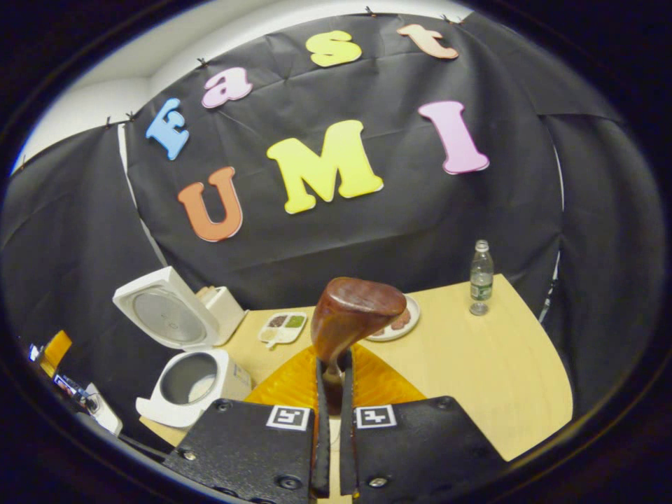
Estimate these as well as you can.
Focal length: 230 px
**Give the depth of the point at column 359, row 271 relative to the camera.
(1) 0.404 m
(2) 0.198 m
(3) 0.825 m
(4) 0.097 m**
3

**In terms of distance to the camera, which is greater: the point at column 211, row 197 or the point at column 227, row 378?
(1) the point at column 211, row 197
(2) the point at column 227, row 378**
1

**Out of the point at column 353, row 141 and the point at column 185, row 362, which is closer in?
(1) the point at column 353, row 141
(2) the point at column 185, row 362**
2

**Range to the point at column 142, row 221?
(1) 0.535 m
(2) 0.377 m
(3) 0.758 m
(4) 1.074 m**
3

